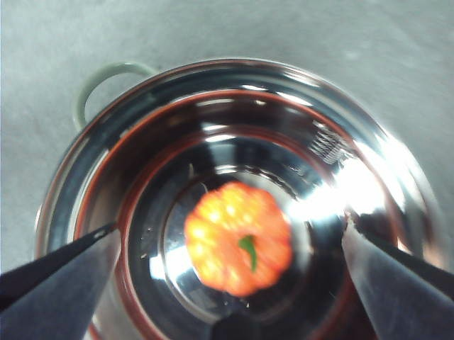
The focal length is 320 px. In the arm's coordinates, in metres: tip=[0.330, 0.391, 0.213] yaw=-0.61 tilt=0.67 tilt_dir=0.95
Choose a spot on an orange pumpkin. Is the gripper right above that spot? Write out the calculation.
Orange pumpkin: at (237, 248)
Going straight down, the gripper lands at: (229, 244)
Error right in the picture ≈ 0.006 m
Error up in the picture ≈ -0.003 m
Picture right, in the arm's axes = (cos(yaw), sin(yaw)) = (cos(-0.61), sin(-0.61)) = (0.820, -0.573)
Picture up, in the arm's axes = (-sin(yaw), cos(yaw)) = (0.573, 0.820)
Move = error right × picture right + error up × picture up = 0.006 × (0.820, -0.573) + (-0.003) × (0.573, 0.820) = (0.003, -0.006) m
Goal = tip + move = (0.330, 0.391) + (0.003, -0.006) = (0.333, 0.385) m
Length of the move = √(0.003² + (-0.006)²) = 0.007 m
Lined up (within 0.02 m)? 0.007 < 0.02, so yes
